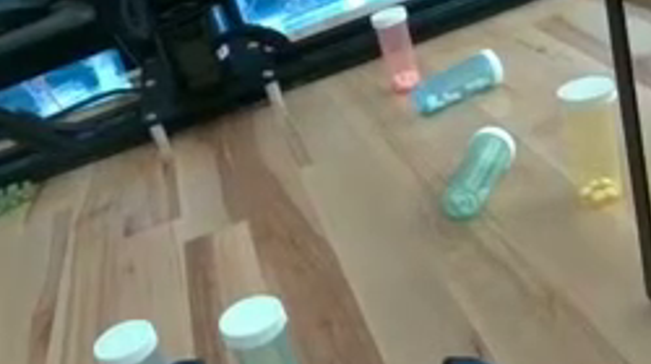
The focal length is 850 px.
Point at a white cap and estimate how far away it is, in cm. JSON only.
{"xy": [253, 321], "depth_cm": 33.3}
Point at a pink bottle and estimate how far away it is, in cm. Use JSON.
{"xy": [386, 22], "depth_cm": 65.4}
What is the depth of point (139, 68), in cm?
75.0
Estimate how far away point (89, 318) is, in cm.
50.6
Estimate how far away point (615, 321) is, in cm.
35.6
